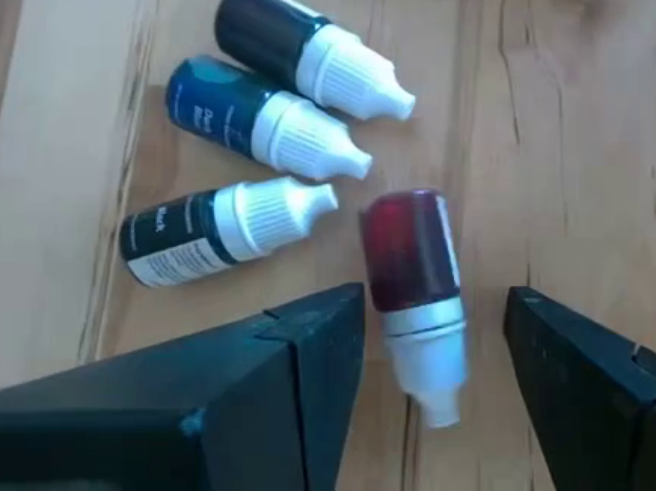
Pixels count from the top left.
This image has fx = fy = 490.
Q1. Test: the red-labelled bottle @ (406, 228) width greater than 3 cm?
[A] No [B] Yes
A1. A

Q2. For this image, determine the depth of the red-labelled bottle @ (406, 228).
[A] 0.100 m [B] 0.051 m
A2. A

